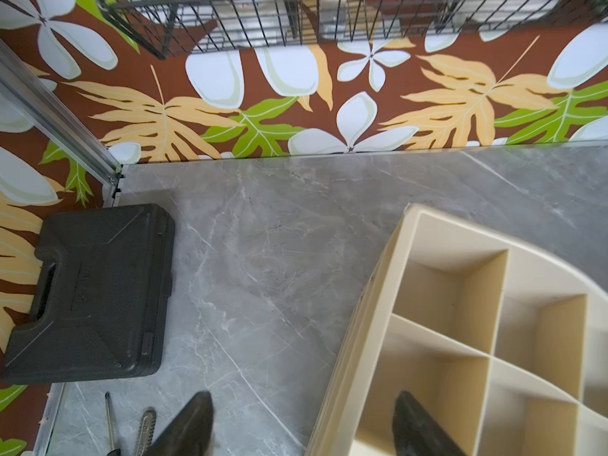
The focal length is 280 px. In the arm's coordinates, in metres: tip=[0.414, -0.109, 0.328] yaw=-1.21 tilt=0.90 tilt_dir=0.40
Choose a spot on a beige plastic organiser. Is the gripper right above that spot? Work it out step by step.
Beige plastic organiser: pixel (601, 401)
Where the gripper would land: (313, 393)
Offset right in the picture: about 0.165 m
Offset up in the picture: about 0.000 m
Picture right, in the arm's axes = (cos(yaw), sin(yaw)) = (cos(-1.21), sin(-1.21)) = (0.353, -0.936)
Picture up, in the arm's axes = (-sin(yaw), cos(yaw)) = (0.936, 0.353)
Move = offset right * picture right + offset up * picture up = 0.165 * (0.353, -0.936) + 0.000 * (0.936, 0.353) = (0.058, -0.154) m
Target = tip + move = (0.414, -0.109) + (0.058, -0.154) = (0.472, -0.263) m
Distance to move = sqrt(0.058^2 + (-0.154)^2) = 0.165 m
Lined up (within 0.02 m)? 0.165 >= 0.02, so no
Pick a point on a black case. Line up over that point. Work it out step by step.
Black case: pixel (93, 334)
Where the gripper would land: (313, 393)
Offset right in the picture: about -0.282 m
Offset up in the picture: about 0.066 m
Picture right, in the arm's axes = (cos(yaw), sin(yaw)) = (cos(-1.21), sin(-1.21)) = (0.353, -0.936)
Picture up, in the arm's axes = (-sin(yaw), cos(yaw)) = (0.936, 0.353)
Move = offset right * picture right + offset up * picture up = -0.282 * (0.353, -0.936) + 0.066 * (0.936, 0.353) = (-0.038, 0.287) m
Target = tip + move = (0.414, -0.109) + (-0.038, 0.287) = (0.376, 0.178) m
Distance to move = sqrt((-0.038)^2 + 0.287^2) = 0.290 m
Already lined up (within 0.02 m)? 0.290 >= 0.02, so no
